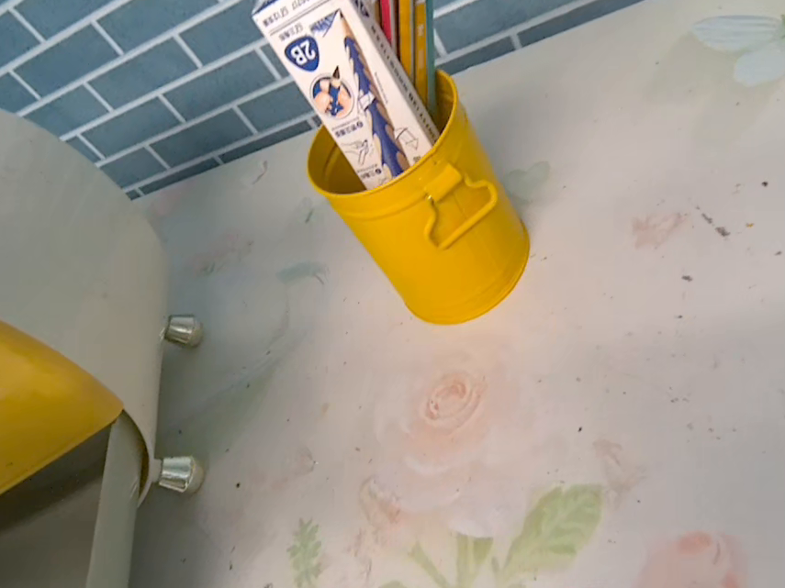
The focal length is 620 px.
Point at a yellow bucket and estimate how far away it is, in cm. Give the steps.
Location: (442, 231)
Opposite edges: (361, 241), (495, 175)
Span in the image = √((495 − 361)² + (241 − 175)²) = 149 px
Physical span ≈ 8.2 cm
Distance from the camera = focal length × physical span ÷ span in the image = 620 × 8.2 ÷ 149 = 34.1 cm
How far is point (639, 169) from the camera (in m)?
0.396
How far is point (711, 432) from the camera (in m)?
0.286
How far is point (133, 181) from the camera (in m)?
0.734
